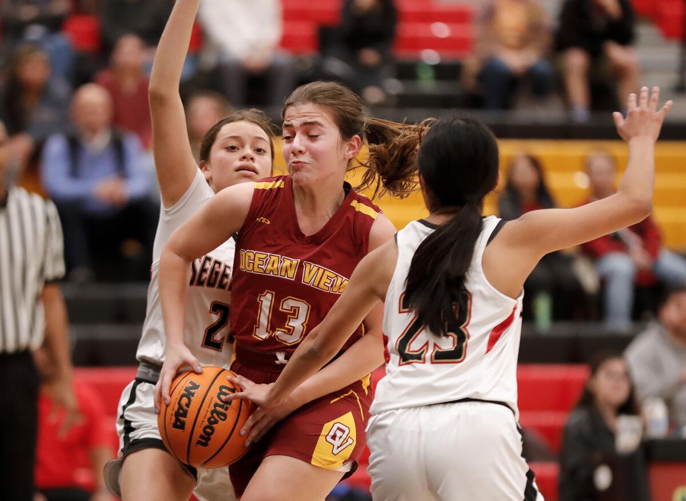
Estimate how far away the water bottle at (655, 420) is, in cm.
1371.9
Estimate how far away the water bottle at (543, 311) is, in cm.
1731.2
